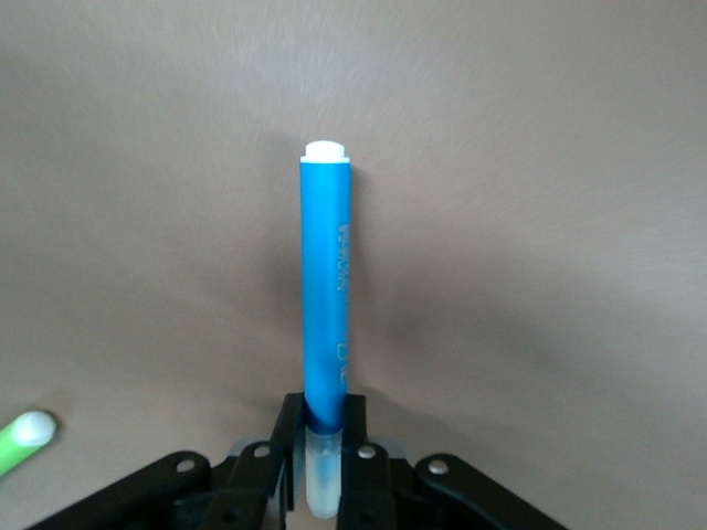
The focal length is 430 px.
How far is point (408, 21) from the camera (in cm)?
14.7
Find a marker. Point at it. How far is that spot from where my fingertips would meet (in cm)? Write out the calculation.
Where the fingertips would meet: at (328, 422), depth ≈ 16.4 cm
Marker: at (325, 166), depth ≈ 12.4 cm
Forward = object depth - fingertip depth = 12.4 - 16.4 = -4.0 cm
Right of the fingertips ≈ 0.2 cm
Down from the fingertips ≈ -8.9 cm
Straight-line distance = sqrt(forward^2 + right^2 + down^2) = sqrt((-4.0)^2 + 0.2^2 + (-8.9)^2) = 9.8 cm
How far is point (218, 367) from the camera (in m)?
0.176
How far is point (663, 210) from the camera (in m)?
0.153
